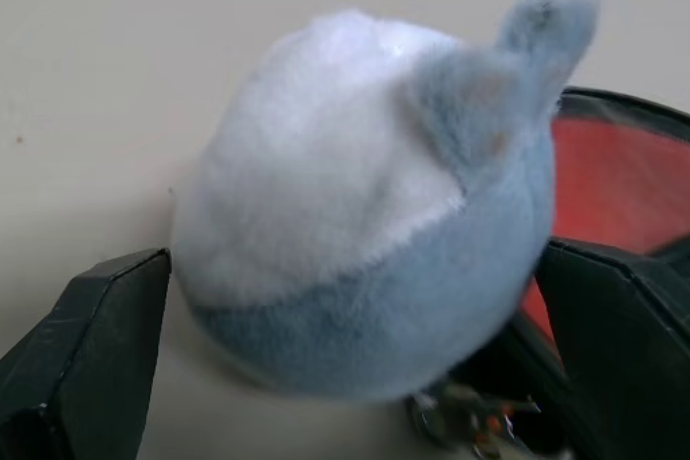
Q1. Would the small grey-and-white plush charm at (371, 245) go between two walls 0.12 metres apart?
A1. yes

Q2. Give me the depth of the small grey-and-white plush charm at (371, 245). (in metres)
A2. 0.070

